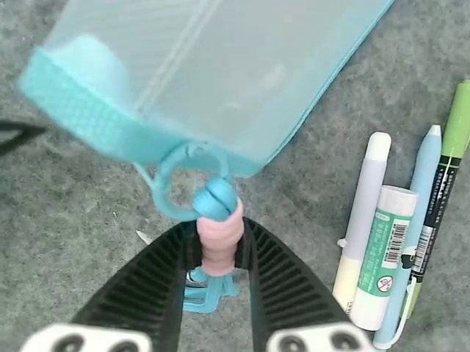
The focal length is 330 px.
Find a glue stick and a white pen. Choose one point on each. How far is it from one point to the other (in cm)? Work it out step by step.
Glue stick: pixel (385, 248), depth ~ 18.0 cm
White pen: pixel (364, 213), depth ~ 18.2 cm
Gap in the image plane ~ 2.2 cm
Depth gap = 18.2 - 18.0 = 0.2 cm
Straight-line distance = sqrt(gap in the image plane**2 + depth gap**2) = sqrt(2.2**2 + 0.2**2) = 2.2 cm
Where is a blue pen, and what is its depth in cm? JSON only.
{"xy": [423, 199], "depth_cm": 18.5}
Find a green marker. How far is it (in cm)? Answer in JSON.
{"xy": [452, 147], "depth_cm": 18.3}
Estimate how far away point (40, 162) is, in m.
0.174
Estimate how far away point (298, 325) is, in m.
0.082
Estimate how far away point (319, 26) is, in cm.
16.1
